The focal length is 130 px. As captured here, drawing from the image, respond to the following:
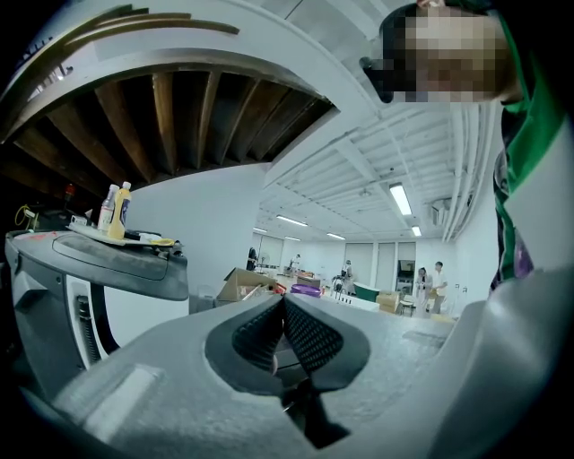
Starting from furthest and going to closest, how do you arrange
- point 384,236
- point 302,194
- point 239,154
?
point 384,236 > point 302,194 > point 239,154

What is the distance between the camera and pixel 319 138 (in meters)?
1.242

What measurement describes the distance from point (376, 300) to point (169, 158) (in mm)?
6054

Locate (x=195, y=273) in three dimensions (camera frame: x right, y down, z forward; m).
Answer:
(-1.053, 0.544, 1.394)

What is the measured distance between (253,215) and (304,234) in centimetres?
384.6

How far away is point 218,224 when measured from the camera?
5.162 ft

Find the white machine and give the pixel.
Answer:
(99, 269)

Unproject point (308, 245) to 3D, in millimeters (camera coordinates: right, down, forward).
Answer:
(1057, 758, 5882)

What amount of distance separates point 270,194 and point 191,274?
2.539m

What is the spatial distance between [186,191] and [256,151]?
39.20 inches

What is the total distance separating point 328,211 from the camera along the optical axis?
11.806 feet

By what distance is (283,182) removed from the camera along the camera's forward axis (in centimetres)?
271.4

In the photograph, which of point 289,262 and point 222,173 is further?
point 289,262

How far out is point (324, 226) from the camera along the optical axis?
4.944m

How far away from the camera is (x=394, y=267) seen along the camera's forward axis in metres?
4.233

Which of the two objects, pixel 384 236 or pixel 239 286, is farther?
pixel 384 236

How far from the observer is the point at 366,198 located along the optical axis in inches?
104.09

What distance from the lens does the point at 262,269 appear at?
5322 mm

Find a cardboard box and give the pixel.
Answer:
[239, 285]
